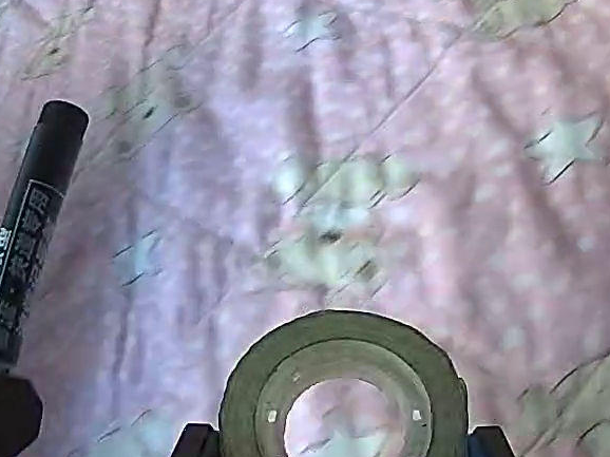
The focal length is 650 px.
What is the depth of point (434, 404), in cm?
12.1
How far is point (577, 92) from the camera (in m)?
0.214
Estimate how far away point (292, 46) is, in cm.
27.7
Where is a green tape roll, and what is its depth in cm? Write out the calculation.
Position in the image: (321, 346)
Opposite edges: (221, 429), (468, 429)
Apparent size = 468 - 221 = 247 px
Real size: about 4.7 cm
Distance from the camera = focal length * real size / apparent size = 650 * 4.7 / 247 = 12.4 cm
